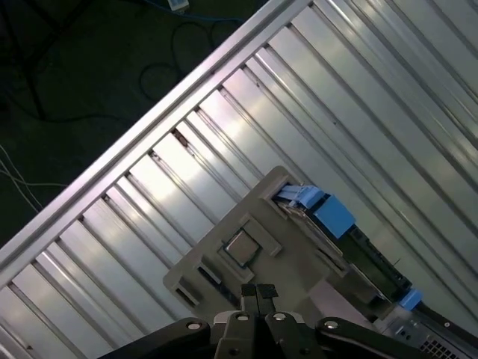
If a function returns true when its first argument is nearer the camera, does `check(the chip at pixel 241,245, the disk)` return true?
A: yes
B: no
B
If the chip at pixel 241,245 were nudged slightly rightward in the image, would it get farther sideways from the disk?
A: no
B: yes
A
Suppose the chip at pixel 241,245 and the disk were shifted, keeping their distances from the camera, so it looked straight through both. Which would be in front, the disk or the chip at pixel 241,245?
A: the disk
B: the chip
A
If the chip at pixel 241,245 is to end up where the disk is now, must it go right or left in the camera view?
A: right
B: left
A
